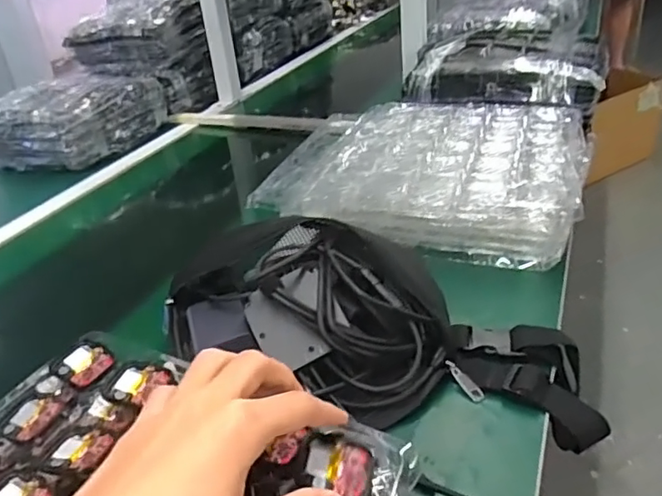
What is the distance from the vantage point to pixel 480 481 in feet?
1.352

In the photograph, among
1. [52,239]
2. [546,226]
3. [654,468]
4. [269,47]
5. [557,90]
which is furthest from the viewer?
[269,47]

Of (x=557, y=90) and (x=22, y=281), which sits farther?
(x=22, y=281)

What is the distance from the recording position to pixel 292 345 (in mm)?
469

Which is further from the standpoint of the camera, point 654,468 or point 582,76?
point 654,468

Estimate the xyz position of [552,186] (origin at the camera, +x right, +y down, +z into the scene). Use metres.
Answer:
(0.233, -0.065, 0.606)

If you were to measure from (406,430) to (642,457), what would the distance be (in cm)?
99.8

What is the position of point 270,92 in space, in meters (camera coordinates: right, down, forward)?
(-0.169, -0.430, 1.565)

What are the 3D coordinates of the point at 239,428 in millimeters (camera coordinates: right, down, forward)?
(-41, 81, 255)

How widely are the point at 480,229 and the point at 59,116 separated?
2.457ft

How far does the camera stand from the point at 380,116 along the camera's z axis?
33.23 inches

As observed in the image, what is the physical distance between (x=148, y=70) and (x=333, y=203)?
0.727m

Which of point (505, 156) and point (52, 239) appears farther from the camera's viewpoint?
point (52, 239)

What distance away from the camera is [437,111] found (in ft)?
2.754

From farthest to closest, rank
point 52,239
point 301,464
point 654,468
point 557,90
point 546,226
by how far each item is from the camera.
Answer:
point 654,468 → point 52,239 → point 557,90 → point 546,226 → point 301,464

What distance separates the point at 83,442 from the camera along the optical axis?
0.357m

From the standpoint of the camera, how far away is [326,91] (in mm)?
1881

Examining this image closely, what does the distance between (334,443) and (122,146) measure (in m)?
0.921

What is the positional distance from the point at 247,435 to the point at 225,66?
1.146 m

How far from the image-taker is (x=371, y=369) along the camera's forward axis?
484mm

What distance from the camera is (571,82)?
91.1cm

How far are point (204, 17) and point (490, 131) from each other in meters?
0.767

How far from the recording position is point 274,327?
472 mm
